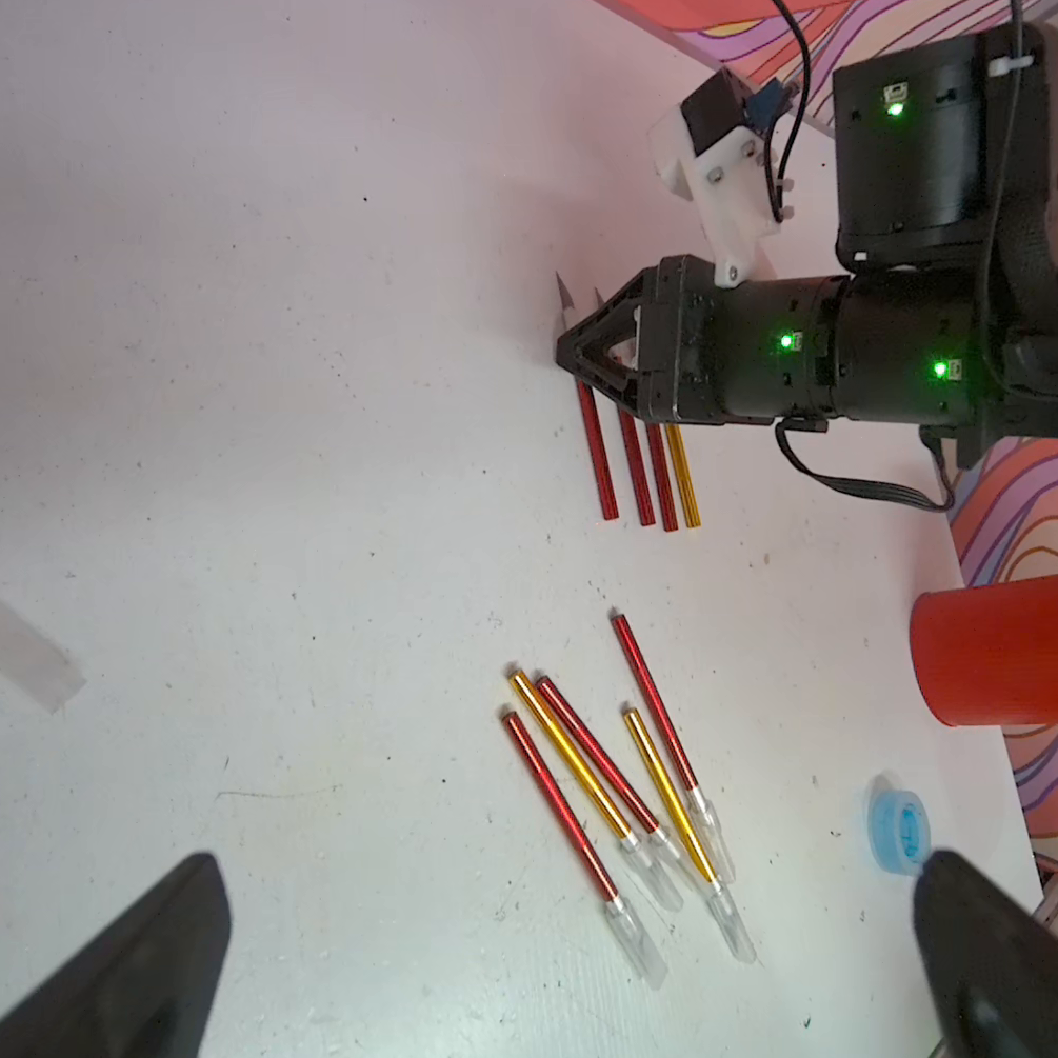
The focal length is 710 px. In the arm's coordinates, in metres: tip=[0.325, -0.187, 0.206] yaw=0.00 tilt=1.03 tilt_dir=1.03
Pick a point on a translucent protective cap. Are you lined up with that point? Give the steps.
Translucent protective cap: at (632, 931)
Where the gripper would land if lowered straight down: (187, 827)
Gap right in the image ≈ 0.193 m
Gap up in the image ≈ -0.047 m
Image right, in the arm's axes = (cos(yaw), sin(yaw)) = (cos(0.00), sin(0.00)) = (1.000, 0.000)
Image up, in the arm's axes = (-sin(yaw), cos(yaw)) = (0.000, 1.000)
Move = gap right × image right + gap up × image up = 0.193 × (1.000, 0.000) + (-0.047) × (0.000, 1.000) = (0.193, -0.047) m
New position = tip + move = (0.325, -0.187) + (0.193, -0.047) = (0.518, -0.234) m
Distance to move = √(0.193² + (-0.047)²) = 0.199 m
Lined up (within 0.02 m)? 0.199 ≥ 0.02, so no
